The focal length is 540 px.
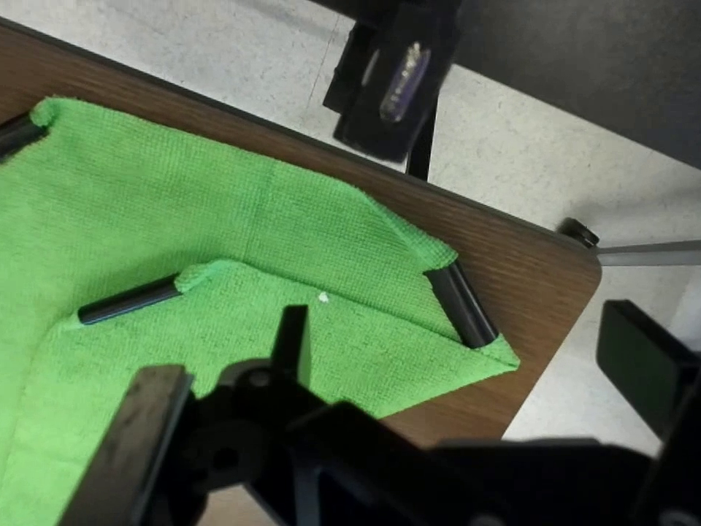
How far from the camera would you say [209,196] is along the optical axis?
24.1 cm

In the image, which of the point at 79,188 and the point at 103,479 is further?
the point at 79,188

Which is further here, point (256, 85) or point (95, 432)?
point (256, 85)

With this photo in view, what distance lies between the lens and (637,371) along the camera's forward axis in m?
0.14

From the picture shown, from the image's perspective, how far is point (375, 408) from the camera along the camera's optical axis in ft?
0.92

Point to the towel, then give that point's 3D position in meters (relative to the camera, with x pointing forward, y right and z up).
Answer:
(139, 197), at (0.240, -0.093, 0.029)

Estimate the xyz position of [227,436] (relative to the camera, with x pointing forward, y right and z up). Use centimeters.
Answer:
(11.1, -2.5, -3.6)

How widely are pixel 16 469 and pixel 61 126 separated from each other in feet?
0.62

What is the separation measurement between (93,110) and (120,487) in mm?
184

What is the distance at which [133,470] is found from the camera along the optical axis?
0.295 feet

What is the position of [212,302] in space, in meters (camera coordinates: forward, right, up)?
(0.259, -0.066, -0.019)

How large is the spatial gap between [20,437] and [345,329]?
0.596ft

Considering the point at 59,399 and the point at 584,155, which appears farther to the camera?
the point at 584,155

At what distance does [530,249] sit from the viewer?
0.846 ft

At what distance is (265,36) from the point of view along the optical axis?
84.4 centimetres

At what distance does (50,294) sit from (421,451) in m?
0.23

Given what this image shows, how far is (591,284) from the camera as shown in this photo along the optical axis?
0.27 meters

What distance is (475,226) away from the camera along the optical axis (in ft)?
0.83
